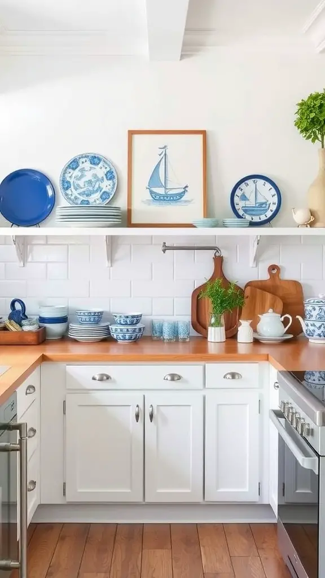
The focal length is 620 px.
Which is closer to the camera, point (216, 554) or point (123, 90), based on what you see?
point (216, 554)

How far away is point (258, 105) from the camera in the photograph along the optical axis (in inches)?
140

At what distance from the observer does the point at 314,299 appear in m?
3.45

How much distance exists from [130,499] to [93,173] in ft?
5.88

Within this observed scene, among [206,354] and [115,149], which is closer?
[206,354]

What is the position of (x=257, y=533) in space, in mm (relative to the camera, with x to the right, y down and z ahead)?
(456, 1171, 2959)

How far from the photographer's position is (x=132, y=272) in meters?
3.61

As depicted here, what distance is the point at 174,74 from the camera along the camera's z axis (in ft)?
11.6

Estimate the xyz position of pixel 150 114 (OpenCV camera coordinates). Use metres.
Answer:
(-0.07, -1.01, 3.56)

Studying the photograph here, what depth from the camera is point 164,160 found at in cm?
355

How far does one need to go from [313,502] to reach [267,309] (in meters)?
1.65

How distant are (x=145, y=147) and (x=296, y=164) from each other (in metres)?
0.88

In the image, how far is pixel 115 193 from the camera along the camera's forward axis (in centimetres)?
357

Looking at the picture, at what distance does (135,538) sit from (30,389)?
0.86m

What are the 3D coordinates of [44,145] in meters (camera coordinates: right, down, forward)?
(-0.68, -0.83, 3.56)

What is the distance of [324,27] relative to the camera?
3260 millimetres

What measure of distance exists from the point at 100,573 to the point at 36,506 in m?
0.54

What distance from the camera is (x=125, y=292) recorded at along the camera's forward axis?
11.9ft

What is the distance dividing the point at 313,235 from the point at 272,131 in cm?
68

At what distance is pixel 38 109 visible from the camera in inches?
139

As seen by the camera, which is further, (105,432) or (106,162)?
(106,162)
